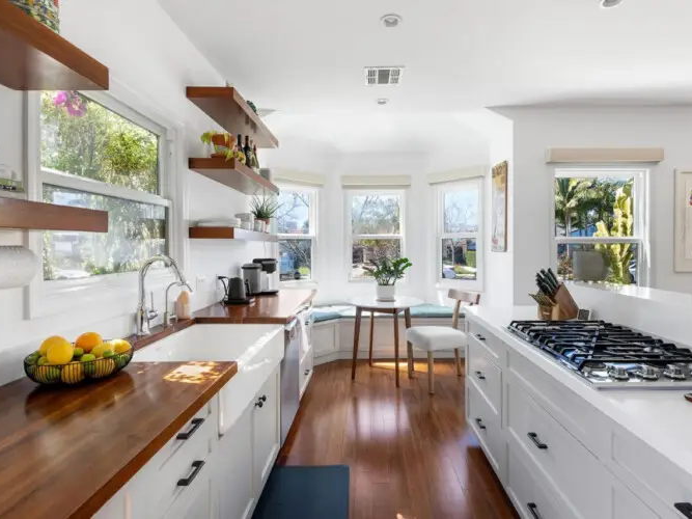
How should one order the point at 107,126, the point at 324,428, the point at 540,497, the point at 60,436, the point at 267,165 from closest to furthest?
the point at 60,436 < the point at 540,497 < the point at 107,126 < the point at 324,428 < the point at 267,165

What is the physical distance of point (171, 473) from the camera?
1003mm

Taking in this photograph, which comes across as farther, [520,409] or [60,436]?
[520,409]

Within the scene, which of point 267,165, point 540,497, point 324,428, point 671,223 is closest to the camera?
point 540,497

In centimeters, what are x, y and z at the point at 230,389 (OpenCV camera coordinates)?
(-41, 46, 145)

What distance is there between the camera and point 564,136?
12.1ft

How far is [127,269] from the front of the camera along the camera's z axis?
1947 millimetres

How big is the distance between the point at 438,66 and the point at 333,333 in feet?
9.19

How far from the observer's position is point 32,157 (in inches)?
52.5

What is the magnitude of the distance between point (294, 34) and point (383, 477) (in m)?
2.64

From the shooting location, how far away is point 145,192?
2.11 m

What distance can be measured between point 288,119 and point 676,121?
12.6 ft

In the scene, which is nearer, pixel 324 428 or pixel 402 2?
pixel 402 2

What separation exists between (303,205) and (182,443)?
4088 millimetres

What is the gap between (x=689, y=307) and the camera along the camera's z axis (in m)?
1.52

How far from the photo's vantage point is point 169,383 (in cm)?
121

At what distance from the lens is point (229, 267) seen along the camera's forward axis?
328cm

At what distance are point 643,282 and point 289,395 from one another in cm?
347

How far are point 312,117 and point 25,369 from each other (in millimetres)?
3867

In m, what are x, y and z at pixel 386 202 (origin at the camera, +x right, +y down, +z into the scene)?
(0.52, -0.72, 5.13)

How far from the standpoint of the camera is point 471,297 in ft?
12.5

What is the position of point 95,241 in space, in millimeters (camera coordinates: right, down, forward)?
(-1052, -77, 1739)

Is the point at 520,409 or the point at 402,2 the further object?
the point at 402,2
